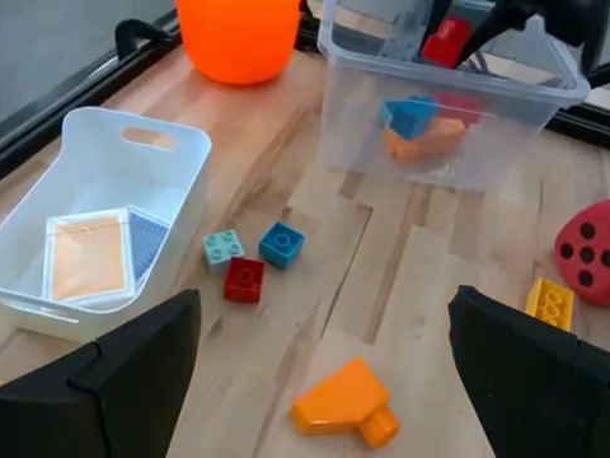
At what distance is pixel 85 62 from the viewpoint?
7.173 feet

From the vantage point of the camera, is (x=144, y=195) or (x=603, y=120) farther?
(x=603, y=120)

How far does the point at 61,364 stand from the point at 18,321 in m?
0.301

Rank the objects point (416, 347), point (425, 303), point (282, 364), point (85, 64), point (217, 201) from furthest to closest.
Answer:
point (85, 64) > point (217, 201) > point (425, 303) > point (416, 347) > point (282, 364)

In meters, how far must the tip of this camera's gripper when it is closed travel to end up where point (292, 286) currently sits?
0.271

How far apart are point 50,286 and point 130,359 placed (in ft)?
0.925

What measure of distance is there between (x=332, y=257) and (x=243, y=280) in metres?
0.101

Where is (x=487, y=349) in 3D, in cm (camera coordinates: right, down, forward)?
(3.8, 2.5, 8.8)

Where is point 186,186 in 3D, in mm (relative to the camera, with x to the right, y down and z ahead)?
(-121, -43, 413)

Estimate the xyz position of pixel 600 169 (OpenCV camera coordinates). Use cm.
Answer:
(39.7, -7.9, 56.9)

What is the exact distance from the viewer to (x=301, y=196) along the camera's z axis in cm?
45.3

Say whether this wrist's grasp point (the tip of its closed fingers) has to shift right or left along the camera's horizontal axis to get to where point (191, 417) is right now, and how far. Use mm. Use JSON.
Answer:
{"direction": "left", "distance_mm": 88}

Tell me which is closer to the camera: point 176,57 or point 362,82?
point 362,82

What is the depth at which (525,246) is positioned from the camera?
0.455 metres

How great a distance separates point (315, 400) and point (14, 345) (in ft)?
0.775

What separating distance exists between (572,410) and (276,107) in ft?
1.720

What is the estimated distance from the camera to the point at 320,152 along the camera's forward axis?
47.6 cm

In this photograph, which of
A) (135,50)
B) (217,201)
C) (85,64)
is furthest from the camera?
(85,64)

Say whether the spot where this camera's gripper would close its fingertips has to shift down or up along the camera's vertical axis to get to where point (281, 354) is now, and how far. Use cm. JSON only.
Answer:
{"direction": "down", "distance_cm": 8.3}

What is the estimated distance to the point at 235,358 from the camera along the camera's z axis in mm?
329

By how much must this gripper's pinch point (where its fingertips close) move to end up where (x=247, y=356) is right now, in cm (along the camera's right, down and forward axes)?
(-5.2, 8.4, 22.1)

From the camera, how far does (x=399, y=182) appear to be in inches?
19.31

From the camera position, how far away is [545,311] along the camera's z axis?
14.84 inches

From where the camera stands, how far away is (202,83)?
56.0 cm

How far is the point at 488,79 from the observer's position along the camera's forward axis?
368 mm

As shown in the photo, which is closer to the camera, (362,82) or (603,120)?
(362,82)

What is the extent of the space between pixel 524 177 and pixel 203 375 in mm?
452
